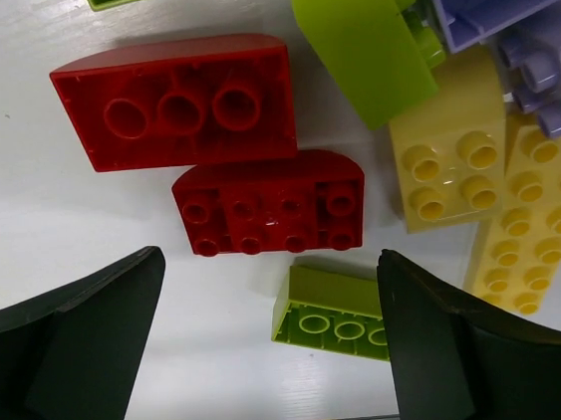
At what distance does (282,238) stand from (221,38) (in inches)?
2.65

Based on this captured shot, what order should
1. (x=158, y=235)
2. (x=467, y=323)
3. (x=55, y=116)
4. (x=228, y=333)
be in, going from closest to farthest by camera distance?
(x=467, y=323), (x=55, y=116), (x=158, y=235), (x=228, y=333)

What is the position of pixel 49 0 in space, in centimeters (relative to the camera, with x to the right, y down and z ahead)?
(-6.6, -6.0, 11.2)

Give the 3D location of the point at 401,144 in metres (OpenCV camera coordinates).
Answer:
(0.036, -0.019, 0.115)

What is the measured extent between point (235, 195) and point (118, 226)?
0.067 meters

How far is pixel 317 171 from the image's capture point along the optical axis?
0.126m

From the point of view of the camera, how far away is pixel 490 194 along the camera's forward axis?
12.4 centimetres

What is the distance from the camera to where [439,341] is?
85 millimetres

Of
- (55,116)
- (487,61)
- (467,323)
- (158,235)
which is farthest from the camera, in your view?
(158,235)

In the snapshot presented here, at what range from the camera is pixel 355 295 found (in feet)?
0.545

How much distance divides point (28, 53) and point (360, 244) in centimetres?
12.5

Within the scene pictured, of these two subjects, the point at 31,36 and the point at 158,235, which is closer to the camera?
the point at 31,36

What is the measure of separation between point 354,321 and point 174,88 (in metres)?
0.117

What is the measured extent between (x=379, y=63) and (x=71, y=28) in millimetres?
91

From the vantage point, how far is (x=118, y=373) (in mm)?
112

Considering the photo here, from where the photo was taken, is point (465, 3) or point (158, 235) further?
point (158, 235)

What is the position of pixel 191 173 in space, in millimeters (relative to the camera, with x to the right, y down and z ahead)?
(-30, -12, 135)

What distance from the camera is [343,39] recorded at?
0.086 metres

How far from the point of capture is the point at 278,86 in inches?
4.08

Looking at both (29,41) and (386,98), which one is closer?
(386,98)

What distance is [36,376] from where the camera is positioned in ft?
0.251

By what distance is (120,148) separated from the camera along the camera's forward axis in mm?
117

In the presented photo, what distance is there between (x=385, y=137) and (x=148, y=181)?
8.9 centimetres
